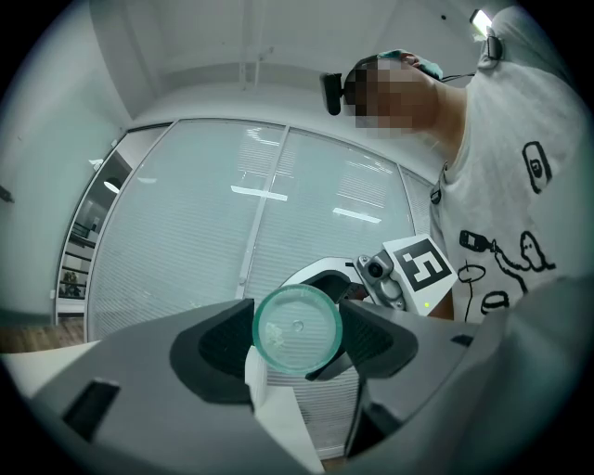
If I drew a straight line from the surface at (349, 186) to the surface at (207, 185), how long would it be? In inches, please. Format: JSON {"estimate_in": 34.9}
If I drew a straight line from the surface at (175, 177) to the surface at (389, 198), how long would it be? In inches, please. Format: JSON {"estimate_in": 58.2}
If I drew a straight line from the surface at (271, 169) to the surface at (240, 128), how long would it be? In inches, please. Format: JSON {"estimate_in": 21.3}
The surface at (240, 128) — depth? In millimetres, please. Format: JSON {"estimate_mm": 914}
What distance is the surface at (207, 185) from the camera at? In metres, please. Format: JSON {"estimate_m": 0.705}
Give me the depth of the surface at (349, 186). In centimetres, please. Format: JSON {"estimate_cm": 87.7}
